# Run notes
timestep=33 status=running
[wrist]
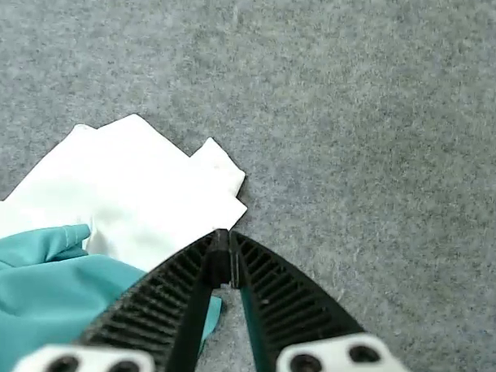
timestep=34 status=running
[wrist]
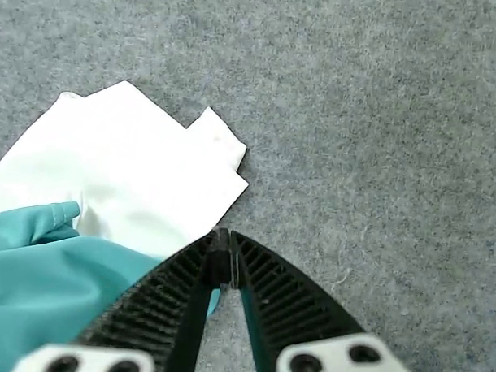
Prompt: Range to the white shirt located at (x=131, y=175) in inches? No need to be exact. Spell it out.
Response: nine inches

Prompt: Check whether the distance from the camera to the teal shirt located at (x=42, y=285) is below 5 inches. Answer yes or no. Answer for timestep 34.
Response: no

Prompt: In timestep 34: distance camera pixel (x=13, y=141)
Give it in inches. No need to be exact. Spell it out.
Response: ten inches

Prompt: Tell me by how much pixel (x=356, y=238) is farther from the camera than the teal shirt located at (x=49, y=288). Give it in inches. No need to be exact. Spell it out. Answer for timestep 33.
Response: three inches

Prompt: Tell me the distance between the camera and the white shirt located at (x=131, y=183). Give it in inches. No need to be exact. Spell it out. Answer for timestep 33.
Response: ten inches

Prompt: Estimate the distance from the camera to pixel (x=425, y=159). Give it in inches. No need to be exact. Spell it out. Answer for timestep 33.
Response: ten inches

